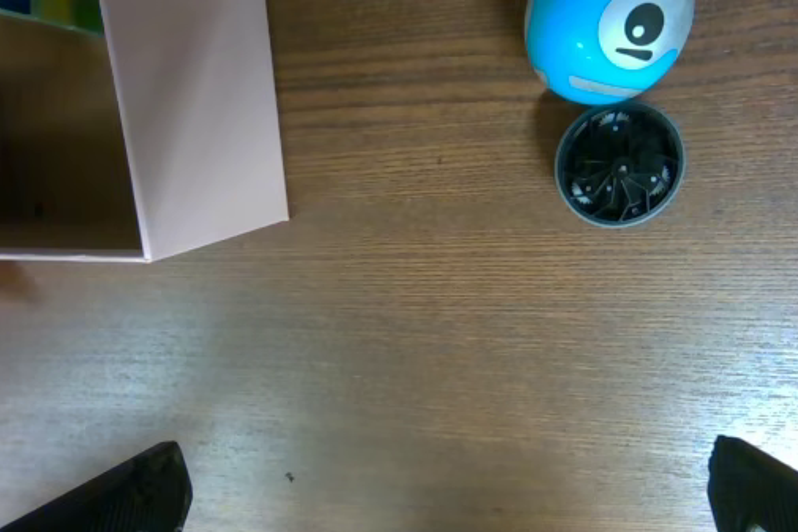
> If this image were spun half a turn, would the gripper appear left of the rounded blue toy? Format: JSON
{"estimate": "no"}
> Cropping away the half of the image without the rounded blue toy, which half would be kept, right or left? Format: JSON
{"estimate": "right"}
